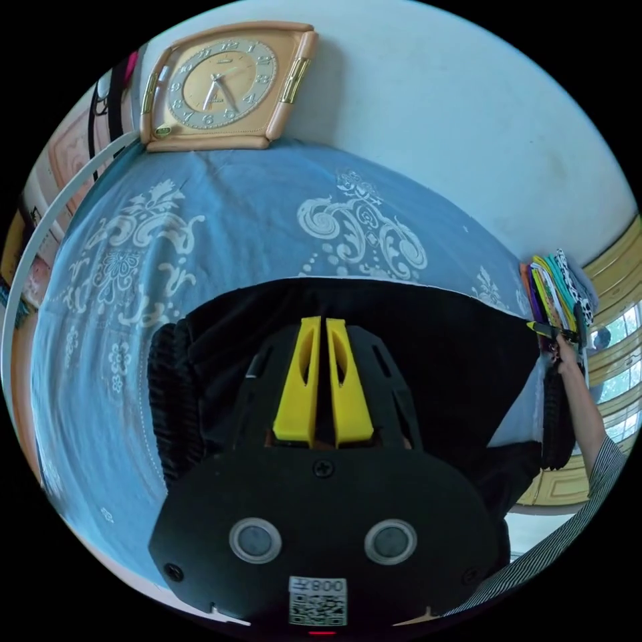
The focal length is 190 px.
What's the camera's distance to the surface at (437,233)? Roughly 334mm
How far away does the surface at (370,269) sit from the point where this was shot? Roughly 244mm
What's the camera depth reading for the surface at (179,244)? Roughly 177mm
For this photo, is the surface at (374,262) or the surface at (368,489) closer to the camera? The surface at (368,489)
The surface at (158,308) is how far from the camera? Roughly 150mm
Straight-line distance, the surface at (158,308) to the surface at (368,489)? Roughly 222mm
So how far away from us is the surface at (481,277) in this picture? Roughly 349mm
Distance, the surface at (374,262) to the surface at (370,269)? Roughly 17mm
